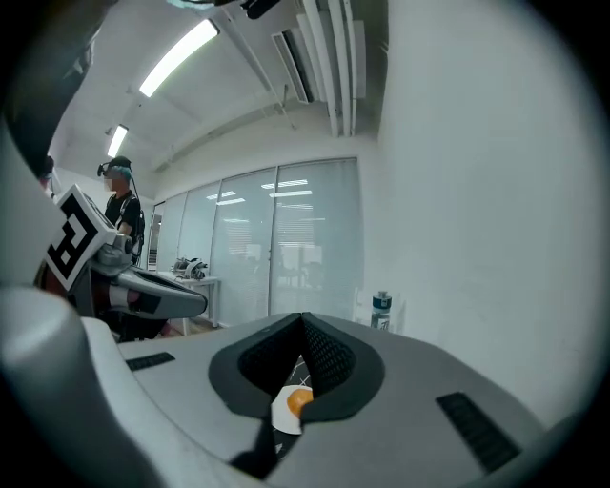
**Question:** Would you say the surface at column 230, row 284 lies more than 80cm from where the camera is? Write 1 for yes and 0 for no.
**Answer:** 1

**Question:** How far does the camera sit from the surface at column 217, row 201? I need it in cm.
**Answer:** 219.6cm.

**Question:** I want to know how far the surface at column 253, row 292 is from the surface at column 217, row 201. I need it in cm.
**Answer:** My estimate is 163.1cm.

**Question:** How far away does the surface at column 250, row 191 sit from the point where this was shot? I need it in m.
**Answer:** 2.022m from the camera.

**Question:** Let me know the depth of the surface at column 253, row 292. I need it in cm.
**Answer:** That's 179.5cm.

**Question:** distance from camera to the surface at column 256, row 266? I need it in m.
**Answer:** The surface at column 256, row 266 sits about 1.824m away.

